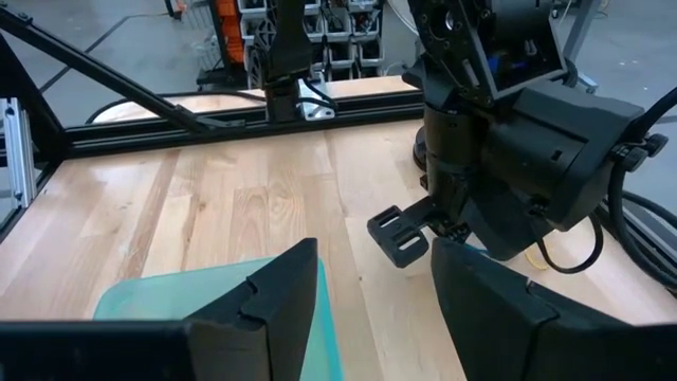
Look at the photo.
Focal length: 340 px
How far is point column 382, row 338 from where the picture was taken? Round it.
12 inches

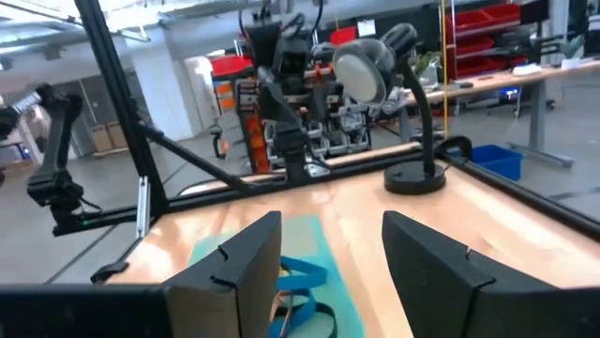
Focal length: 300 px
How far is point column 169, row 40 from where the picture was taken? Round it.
200 inches

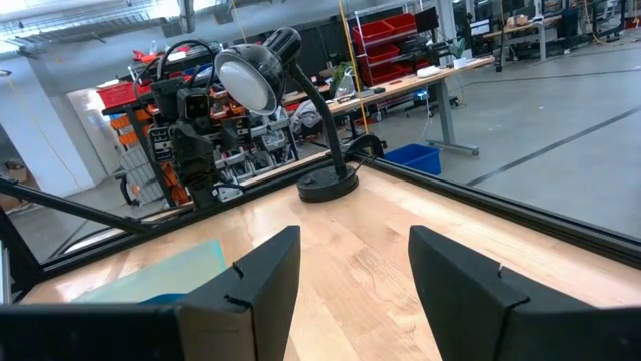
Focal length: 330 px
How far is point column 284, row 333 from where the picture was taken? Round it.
3 inches

